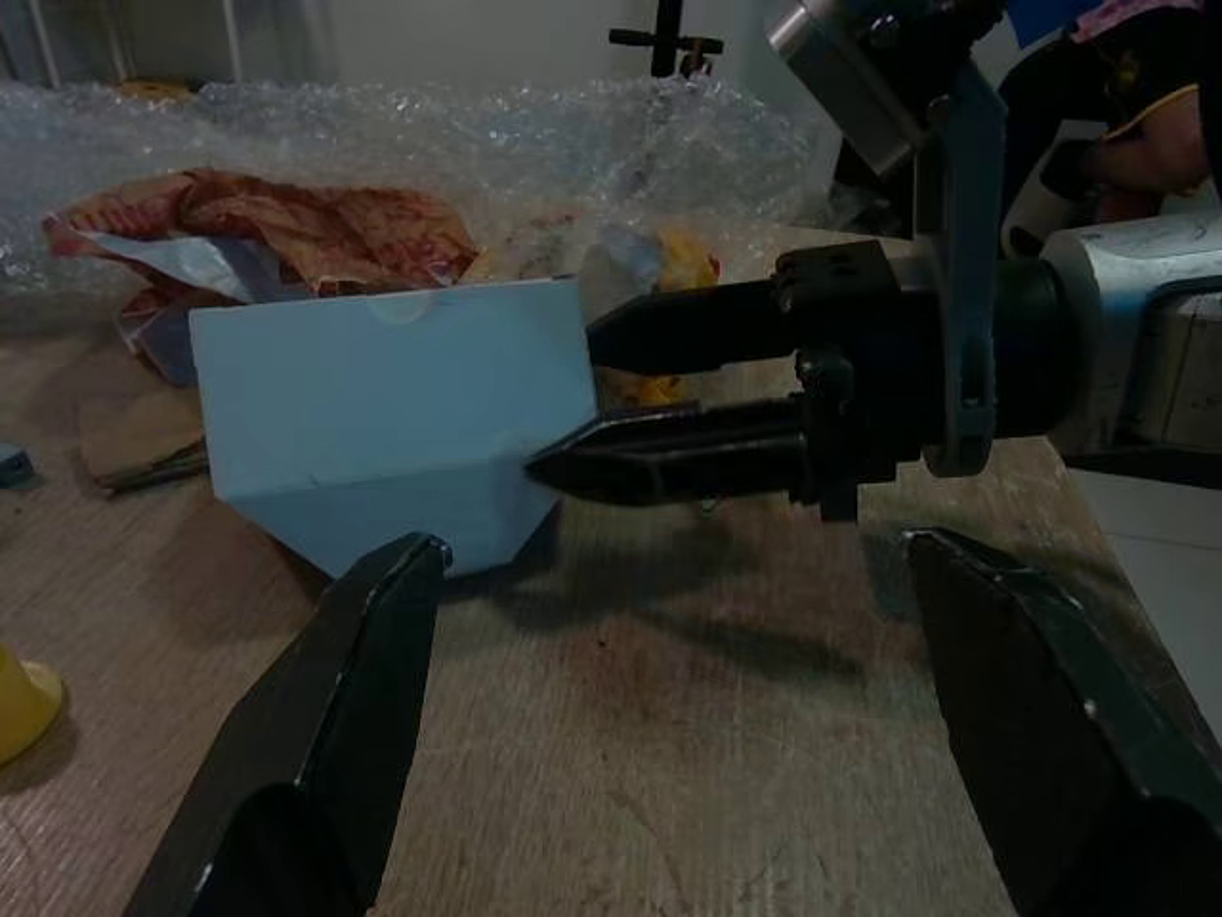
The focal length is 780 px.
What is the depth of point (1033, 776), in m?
0.076
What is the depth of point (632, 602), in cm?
22.2
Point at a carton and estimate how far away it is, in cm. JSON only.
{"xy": [384, 409], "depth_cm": 19.7}
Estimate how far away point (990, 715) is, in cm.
8.5
